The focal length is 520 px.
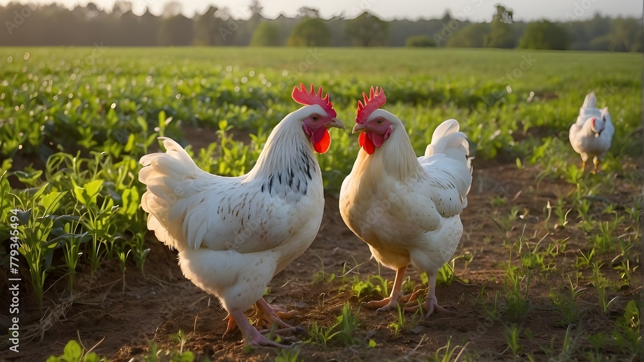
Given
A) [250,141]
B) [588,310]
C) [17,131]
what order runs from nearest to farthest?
1. [588,310]
2. [17,131]
3. [250,141]

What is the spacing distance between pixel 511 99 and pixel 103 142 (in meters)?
8.46

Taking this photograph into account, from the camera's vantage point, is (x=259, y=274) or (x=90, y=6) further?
(x=90, y=6)

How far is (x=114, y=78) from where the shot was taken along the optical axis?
12.9m

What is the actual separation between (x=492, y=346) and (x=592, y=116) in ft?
18.1

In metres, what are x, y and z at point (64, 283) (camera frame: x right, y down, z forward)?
(-1.92, 0.76, 3.84)

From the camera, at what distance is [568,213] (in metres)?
5.78

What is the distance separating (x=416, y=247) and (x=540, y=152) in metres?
4.69

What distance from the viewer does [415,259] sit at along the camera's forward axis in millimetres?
3680

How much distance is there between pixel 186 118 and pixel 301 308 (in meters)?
5.74

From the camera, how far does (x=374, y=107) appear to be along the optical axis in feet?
12.0

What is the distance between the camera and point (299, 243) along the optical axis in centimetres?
326

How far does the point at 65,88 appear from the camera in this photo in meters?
10.4

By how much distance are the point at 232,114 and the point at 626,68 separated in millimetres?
6570

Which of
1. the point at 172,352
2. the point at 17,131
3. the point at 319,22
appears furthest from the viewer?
the point at 319,22

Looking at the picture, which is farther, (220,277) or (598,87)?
(598,87)

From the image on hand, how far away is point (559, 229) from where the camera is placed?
532cm

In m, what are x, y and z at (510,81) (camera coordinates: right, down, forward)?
(5.45, -2.88, 14.91)

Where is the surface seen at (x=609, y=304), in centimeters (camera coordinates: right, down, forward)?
(193, 83, 347)

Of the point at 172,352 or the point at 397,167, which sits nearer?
the point at 172,352

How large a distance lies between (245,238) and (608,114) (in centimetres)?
647

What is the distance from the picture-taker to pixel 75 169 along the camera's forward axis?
4.64 metres

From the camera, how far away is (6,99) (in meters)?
9.09
